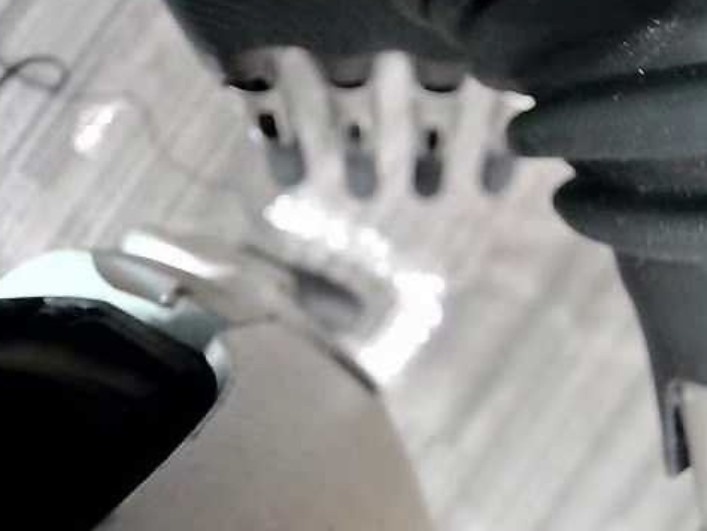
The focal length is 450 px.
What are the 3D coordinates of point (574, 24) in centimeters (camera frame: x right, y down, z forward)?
(2.8, -3.0, 5.6)

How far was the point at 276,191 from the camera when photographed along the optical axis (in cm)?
58.4

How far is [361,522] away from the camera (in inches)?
4.71

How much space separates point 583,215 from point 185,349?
14.2 centimetres

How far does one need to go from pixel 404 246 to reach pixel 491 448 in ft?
0.957

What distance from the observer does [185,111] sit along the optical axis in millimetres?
592

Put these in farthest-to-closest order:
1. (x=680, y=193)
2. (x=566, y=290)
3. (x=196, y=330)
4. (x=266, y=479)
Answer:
(x=566, y=290) > (x=196, y=330) > (x=266, y=479) > (x=680, y=193)

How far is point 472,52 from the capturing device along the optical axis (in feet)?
0.234

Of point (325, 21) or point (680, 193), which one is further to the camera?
point (325, 21)

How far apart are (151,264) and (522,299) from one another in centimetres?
49.2

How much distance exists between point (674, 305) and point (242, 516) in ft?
0.329

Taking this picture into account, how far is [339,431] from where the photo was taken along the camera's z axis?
11.0 cm

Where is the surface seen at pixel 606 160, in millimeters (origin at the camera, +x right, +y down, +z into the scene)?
(39, -16, 68)

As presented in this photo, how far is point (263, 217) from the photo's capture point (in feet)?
1.919

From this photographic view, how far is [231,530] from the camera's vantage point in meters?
0.102

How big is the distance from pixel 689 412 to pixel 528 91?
0.062 metres

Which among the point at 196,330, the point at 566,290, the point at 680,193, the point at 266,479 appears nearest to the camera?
the point at 680,193

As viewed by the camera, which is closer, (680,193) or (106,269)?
(680,193)

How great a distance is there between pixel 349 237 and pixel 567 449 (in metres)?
0.407

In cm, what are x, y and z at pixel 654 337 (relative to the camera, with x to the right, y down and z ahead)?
(5.2, 1.3, 7.6)

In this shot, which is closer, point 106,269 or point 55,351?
point 55,351

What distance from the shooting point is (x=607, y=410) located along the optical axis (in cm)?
58.4

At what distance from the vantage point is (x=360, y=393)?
0.132 metres
